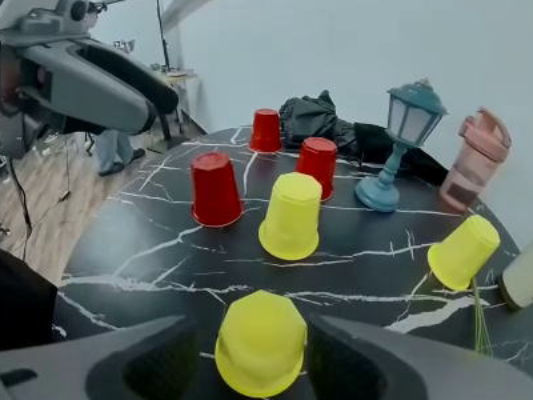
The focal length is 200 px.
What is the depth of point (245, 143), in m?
0.445
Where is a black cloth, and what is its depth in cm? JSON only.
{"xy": [317, 115], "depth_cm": 40.8}
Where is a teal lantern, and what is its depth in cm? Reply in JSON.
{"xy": [407, 142], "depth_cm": 20.9}
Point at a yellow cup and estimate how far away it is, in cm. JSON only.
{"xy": [260, 343], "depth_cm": 10.3}
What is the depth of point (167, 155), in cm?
41.0
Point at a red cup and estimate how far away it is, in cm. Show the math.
Location: (213, 191)
Edges: (217, 151), (217, 227)
Size in pixels = 227 - 151 = 76 px
True size: about 9.7 cm
Depth = focal length * true size / size in pixels = 200 * 9.7 / 76 = 25.5 cm
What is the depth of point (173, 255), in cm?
23.0
